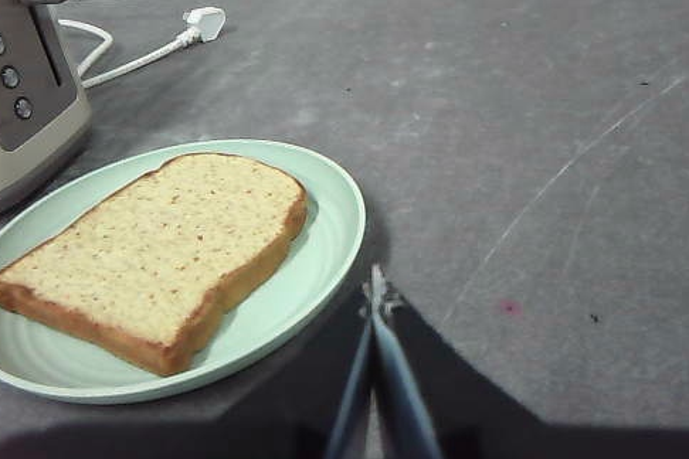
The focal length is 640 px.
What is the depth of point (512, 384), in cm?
26.0
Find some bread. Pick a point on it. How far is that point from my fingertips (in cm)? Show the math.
Where the fingertips would meet: at (375, 299), depth ~ 13.4 cm
Bread: at (142, 276), depth ~ 30.9 cm
Forward = object depth - fingertip depth = 30.9 - 13.4 = 17.5 cm
Right of the fingertips ~ -11.2 cm
Down from the fingertips ~ 2.3 cm
Total distance = sqrt(forward**2 + right**2 + down**2) = sqrt(17.5**2 + (-11.2)**2 + 2.3**2) = 20.9 cm
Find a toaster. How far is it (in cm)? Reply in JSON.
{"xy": [0, 108], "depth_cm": 37.8}
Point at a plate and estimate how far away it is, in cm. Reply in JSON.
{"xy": [26, 354], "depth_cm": 29.4}
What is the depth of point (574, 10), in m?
0.616
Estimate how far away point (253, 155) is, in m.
0.401
